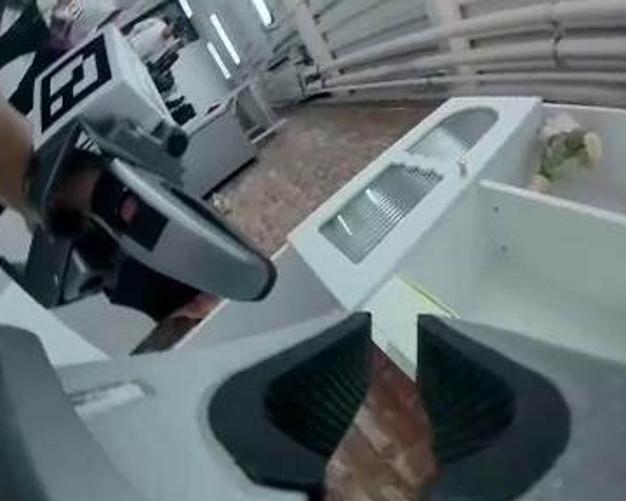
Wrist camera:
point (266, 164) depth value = 236.2 cm.
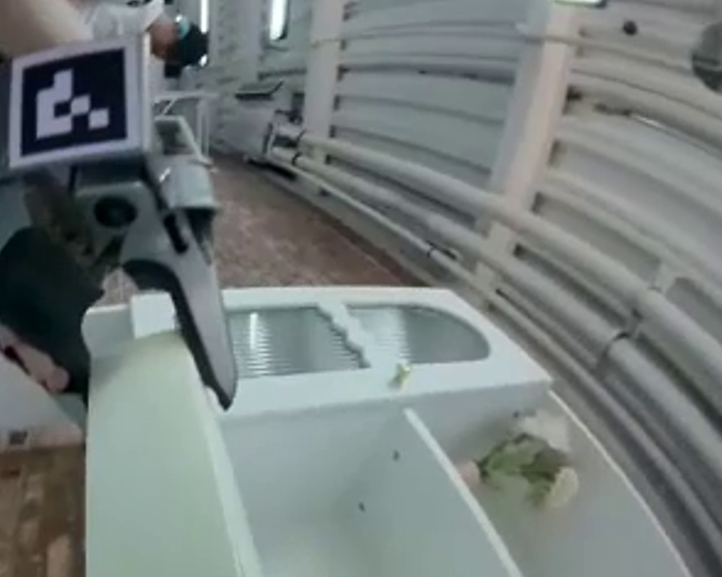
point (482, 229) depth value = 176.3 cm.
